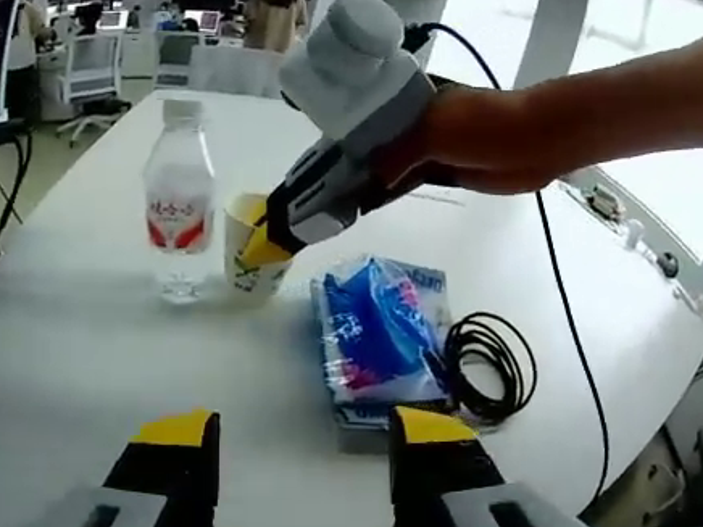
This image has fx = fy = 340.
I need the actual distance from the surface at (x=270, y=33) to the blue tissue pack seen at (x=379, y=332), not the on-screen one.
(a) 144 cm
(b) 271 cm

b

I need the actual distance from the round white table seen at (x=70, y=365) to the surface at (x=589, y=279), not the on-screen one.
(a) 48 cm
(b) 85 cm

b

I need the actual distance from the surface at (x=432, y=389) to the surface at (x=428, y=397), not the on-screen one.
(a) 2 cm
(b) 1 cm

b

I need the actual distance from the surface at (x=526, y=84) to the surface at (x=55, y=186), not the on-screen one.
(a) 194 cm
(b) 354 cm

b

